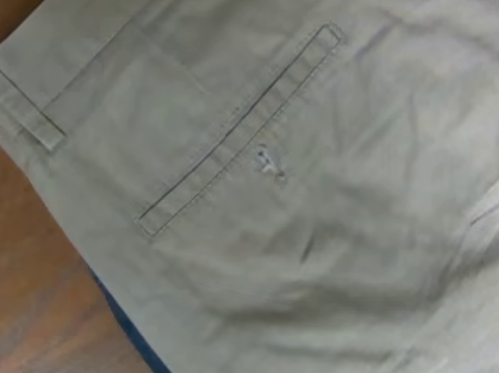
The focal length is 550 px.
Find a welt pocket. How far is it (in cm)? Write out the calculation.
Position in the image: (187, 190)
Opposite edges: (145, 231), (339, 29)
Size in the image = sqrt((339 - 145)^2 + (231 - 29)^2) = 280 px
Real size: about 13.8 cm
Distance from the camera = focal length * real size / size in the image = 550 * 13.8 / 280 = 27.1 cm
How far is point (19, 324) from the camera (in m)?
0.29
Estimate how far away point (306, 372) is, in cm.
28.3
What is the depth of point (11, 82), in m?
0.26
